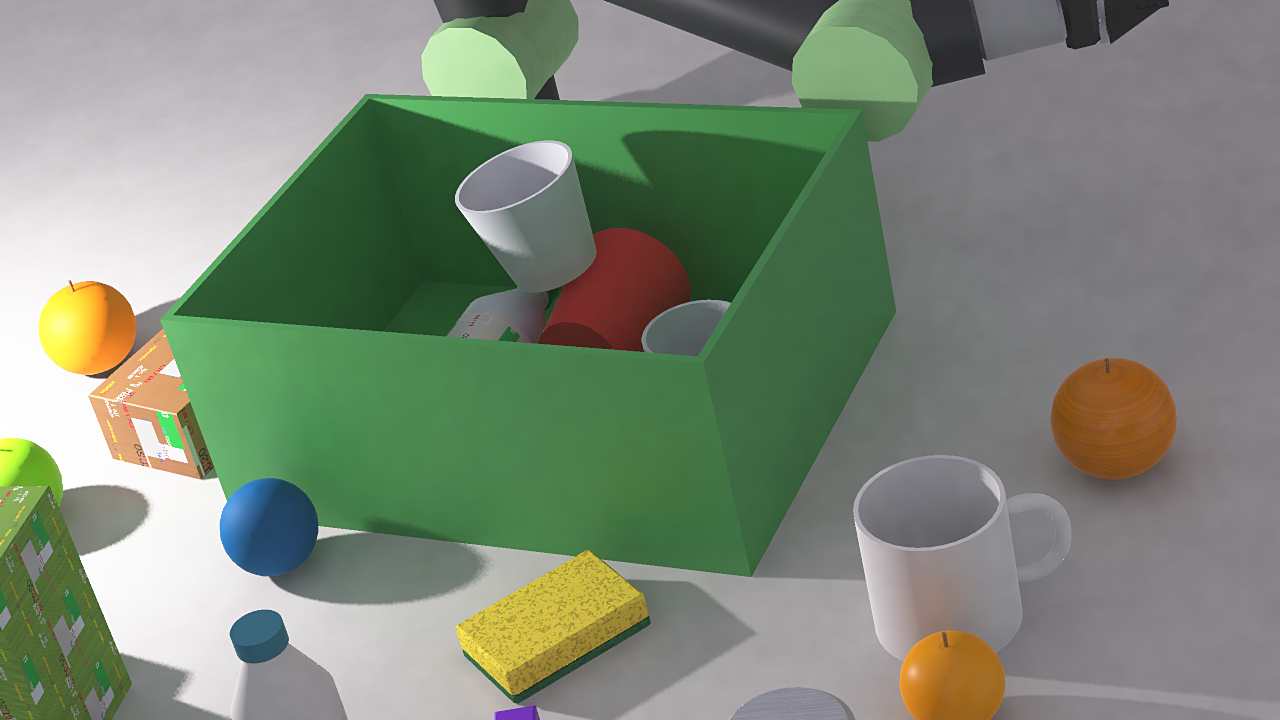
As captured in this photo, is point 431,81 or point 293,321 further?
point 431,81

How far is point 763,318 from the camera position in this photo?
5.253 ft

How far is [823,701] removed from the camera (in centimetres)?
134.3

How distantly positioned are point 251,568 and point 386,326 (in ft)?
1.024

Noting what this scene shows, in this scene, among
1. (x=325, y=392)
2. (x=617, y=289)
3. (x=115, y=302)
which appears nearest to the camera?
(x=325, y=392)

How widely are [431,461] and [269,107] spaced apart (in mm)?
729

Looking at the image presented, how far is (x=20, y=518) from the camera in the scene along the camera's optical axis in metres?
1.534

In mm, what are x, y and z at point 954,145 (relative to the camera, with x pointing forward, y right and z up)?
(2005, 251, 171)

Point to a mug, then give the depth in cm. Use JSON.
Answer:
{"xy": [950, 573], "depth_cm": 146.7}

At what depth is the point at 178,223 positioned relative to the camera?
2.154m

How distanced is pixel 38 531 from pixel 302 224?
14.59 inches

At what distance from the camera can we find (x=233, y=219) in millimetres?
2141

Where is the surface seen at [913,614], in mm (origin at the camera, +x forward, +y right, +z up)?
(1490, 162, -151)

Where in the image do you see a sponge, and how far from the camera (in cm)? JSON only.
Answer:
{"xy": [553, 626], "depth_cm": 157.3}

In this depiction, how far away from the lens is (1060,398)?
1.604m

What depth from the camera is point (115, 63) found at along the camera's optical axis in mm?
2446

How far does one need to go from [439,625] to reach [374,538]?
0.383 ft

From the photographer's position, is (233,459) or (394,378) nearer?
(394,378)

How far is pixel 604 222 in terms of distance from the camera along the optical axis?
1879mm
